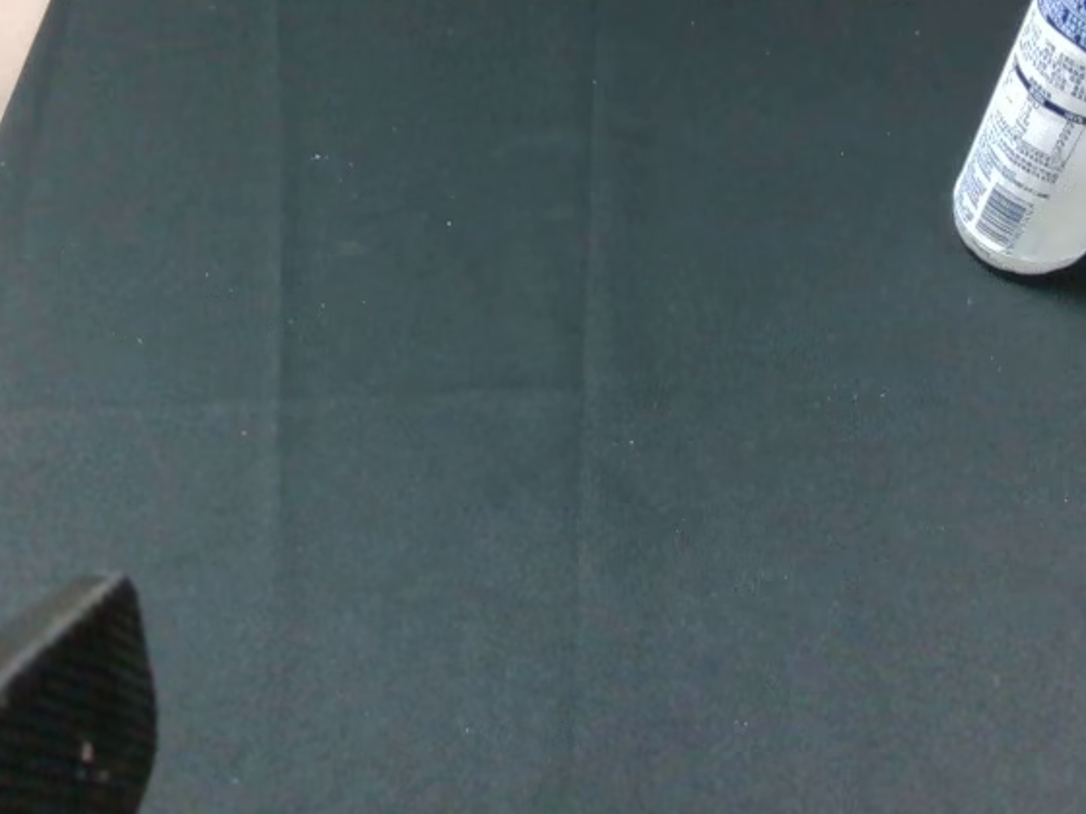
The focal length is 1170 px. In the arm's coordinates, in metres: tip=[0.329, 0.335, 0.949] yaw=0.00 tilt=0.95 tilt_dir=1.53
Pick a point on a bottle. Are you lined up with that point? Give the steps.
Bottle: pixel (1075, 76)
Going straight down, the gripper lands: below the image
Offset right in the image ≈ 0.143 m
Offset up in the image ≈ 0.204 m
Image right, in the arm's axes = (cos(yaw), sin(yaw)) = (cos(0.00), sin(0.00)) = (1.000, 0.000)
Image up, in the arm's axes = (-sin(yaw), cos(yaw)) = (0.000, 1.000)
Move = offset right × image right + offset up × image up = 0.143 × (1.000, 0.000) + 0.204 × (0.000, 1.000) = (0.143, 0.204) m
Target = tip + move = (0.329, 0.335) + (0.143, 0.204) = (0.472, 0.539) m
Length of the move = √(0.143² + 0.204²) = 0.249 m
Lined up (within 0.02 m)? 0.249 ≥ 0.02, so no
